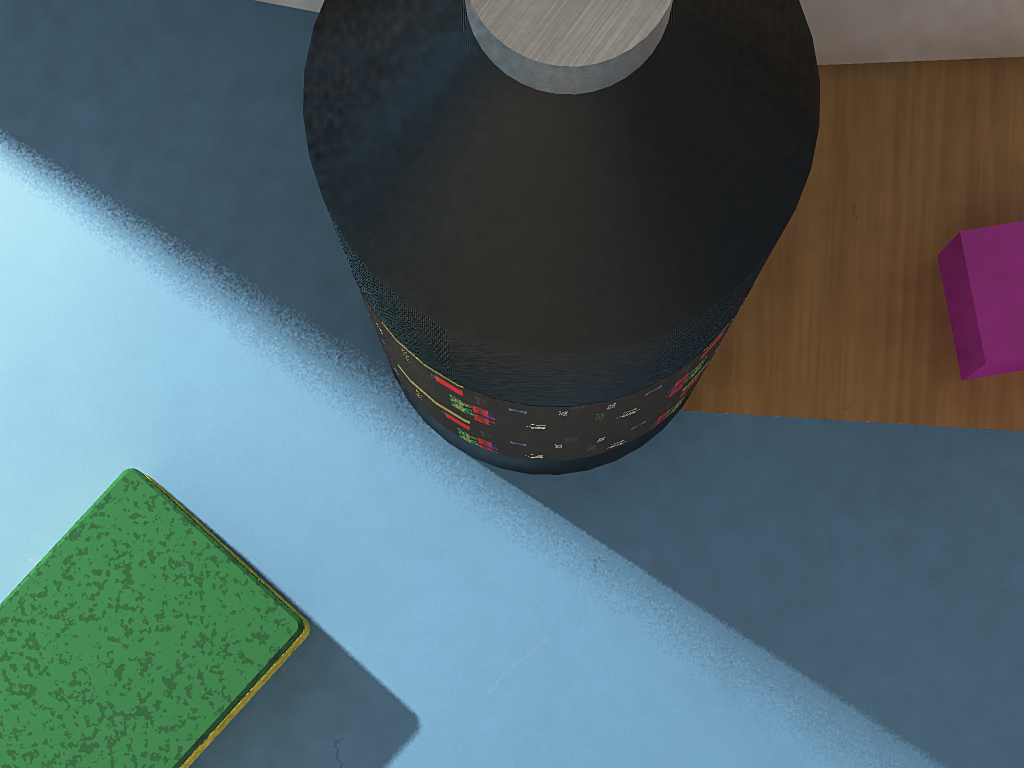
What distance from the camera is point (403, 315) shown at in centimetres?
43.7

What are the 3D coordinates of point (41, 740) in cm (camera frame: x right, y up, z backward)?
(-11.7, -8.8, -61.0)

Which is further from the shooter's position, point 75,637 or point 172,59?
point 172,59

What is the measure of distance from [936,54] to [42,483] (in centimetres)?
26.0

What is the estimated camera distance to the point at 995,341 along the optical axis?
61.3 cm

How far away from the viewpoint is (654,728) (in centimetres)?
63.5

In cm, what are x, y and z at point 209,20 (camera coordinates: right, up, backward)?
(-8.1, 9.7, -65.9)

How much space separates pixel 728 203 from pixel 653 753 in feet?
0.88

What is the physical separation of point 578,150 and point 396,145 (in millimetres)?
35

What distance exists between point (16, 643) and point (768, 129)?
0.951 ft

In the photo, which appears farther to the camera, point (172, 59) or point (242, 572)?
point (172, 59)

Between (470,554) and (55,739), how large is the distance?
0.379 ft

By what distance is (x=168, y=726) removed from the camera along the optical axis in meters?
0.61

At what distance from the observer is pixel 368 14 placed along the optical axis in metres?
0.40

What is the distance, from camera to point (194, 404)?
64.6 cm

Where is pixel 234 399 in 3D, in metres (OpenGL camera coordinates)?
(-0.073, -0.004, -0.646)

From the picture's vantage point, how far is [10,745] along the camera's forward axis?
2.000 ft

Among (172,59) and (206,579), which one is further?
(172,59)

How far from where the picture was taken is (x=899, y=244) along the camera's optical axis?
2.134 feet

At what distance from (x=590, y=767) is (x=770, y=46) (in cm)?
28.1

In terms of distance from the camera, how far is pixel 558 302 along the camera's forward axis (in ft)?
1.32
